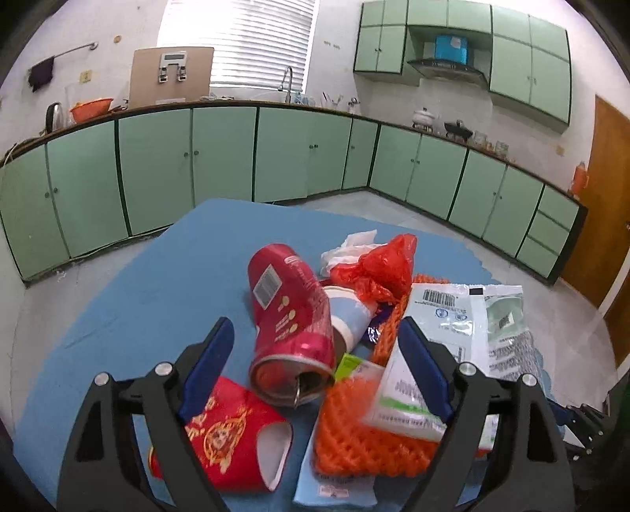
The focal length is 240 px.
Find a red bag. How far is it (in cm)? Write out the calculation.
Pixel: (381, 272)
Edges: (370, 251), (395, 303)
Span in the image = √((395 − 370)² + (303 − 251)²) = 58 px
Actual span ≈ 5.9 cm
Distance from the camera = focal length × actual span ÷ span in the image = 240 × 5.9 ÷ 58 = 24.4 cm
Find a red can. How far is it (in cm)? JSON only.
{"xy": [291, 368], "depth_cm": 12.6}
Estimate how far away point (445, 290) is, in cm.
20.8
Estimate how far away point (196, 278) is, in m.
0.270
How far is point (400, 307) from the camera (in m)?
0.216
